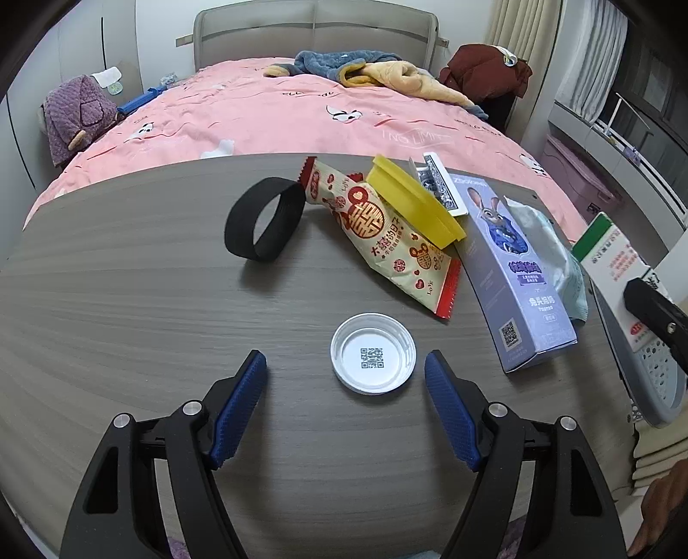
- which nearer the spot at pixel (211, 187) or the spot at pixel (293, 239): The spot at pixel (293, 239)
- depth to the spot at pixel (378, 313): 14.4 cm
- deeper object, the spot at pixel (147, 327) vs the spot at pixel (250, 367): The spot at pixel (147, 327)
